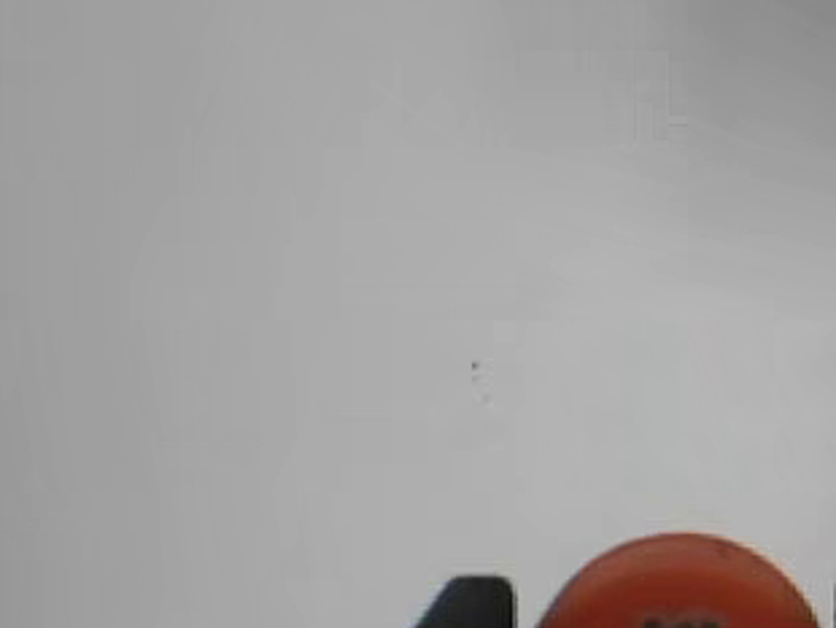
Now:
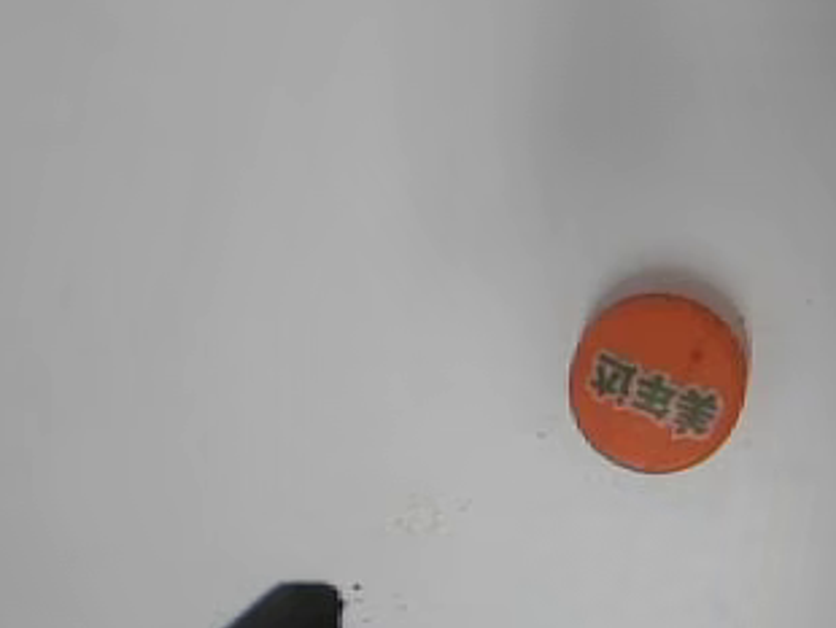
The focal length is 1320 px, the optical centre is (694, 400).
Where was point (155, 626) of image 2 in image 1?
[301, 407]
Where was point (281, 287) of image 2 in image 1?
[394, 78]
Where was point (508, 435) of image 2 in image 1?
[612, 210]
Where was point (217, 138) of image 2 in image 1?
out of view
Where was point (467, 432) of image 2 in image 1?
[574, 210]
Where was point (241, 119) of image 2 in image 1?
out of view
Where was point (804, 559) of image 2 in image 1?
out of view
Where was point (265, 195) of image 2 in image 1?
out of view
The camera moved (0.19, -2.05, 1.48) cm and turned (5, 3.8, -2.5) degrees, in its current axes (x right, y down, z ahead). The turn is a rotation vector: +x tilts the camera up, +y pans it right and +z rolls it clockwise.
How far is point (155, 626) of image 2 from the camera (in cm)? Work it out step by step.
In image 1: (301, 407)
Lens distortion: small
Without the rotation = (301, 407) rotated by (-5, -3.8, 2.5) degrees = (199, 504)
Shift in y = 504 - 626 = -122 px
Pixels from centre = 504 - 400 = 104 px
Depth = (focal length * move down - pixels from centre * move ahead) / shift = (1320 * (-2.05) - 104 * 1.48) / (-122) = (-2706 - 153.92) / (-122) = -2859.92 / (-122) = 23.4 cm
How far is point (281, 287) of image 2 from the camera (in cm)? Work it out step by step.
In image 1: (394, 78)
Lens distortion: small
Without the rotation = (394, 78) rotated by (-5, -3.8, 2.5) degrees = (319, 179)
Shift in y = 179 - 287 = -108 px
Pixels from centre = 179 - 400 = -221 px
Depth = (focal length * move down - pixels from centre * move ahead) / shift = (1320 * (-2.05) - (-221) * 1.48) / (-108) = (-2706 - (-327.08)) / (-108) = -2378.92 / (-108) = 22.0 cm
